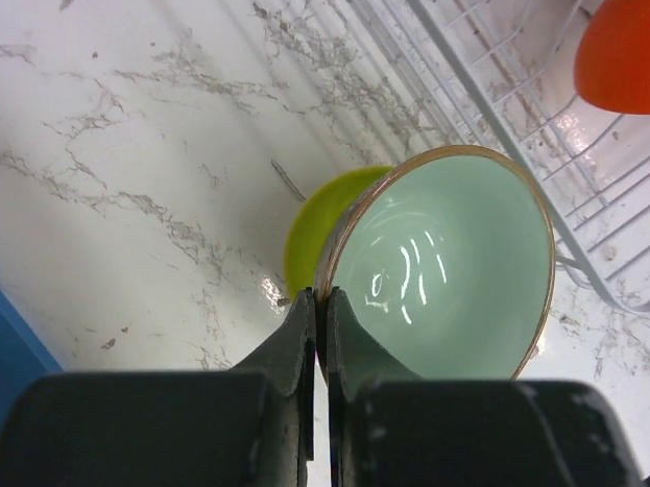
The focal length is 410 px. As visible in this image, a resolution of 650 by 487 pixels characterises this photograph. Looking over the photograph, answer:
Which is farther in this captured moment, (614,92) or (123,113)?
(123,113)

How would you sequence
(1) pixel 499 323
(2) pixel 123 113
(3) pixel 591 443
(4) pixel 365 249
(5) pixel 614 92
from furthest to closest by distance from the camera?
(2) pixel 123 113, (5) pixel 614 92, (1) pixel 499 323, (4) pixel 365 249, (3) pixel 591 443

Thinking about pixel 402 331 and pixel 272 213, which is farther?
pixel 272 213

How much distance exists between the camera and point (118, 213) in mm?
284

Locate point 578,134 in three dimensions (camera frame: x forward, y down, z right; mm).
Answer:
(294, -80, 185)

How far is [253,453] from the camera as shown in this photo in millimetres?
36

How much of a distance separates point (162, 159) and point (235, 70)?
79 millimetres

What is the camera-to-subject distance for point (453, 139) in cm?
29.1

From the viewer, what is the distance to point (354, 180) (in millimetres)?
256

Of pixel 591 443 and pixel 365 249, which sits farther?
pixel 365 249

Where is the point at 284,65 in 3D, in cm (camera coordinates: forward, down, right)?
(28.3, -12.3, -2.8)

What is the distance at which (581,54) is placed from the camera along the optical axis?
23.1 cm

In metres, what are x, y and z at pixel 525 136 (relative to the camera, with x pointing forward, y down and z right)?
(0.293, -0.078, 0.145)

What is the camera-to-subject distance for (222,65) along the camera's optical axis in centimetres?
28.1

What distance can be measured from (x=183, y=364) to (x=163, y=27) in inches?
9.22

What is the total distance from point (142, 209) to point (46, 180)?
0.068 meters

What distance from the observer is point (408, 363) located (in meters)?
0.185

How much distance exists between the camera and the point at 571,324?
302 millimetres

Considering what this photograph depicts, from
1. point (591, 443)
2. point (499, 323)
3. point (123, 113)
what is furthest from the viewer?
point (123, 113)

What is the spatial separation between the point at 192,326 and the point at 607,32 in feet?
1.005

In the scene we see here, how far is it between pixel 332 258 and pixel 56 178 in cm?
24.1

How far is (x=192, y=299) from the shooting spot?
0.948 ft

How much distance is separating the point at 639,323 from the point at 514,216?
0.713 ft
